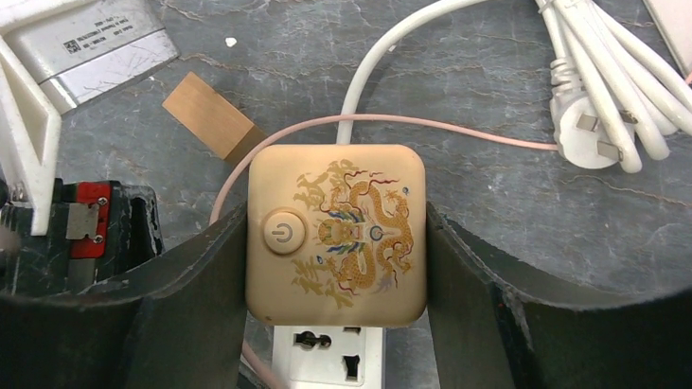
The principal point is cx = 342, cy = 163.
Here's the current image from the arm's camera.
Hey, could you tell me where the beige cube plug sits relative to the gripper camera? Give me x, y, z in cm, with the axes defined as x right, y forward, z up. (-0.2, 12.3, -2.1)
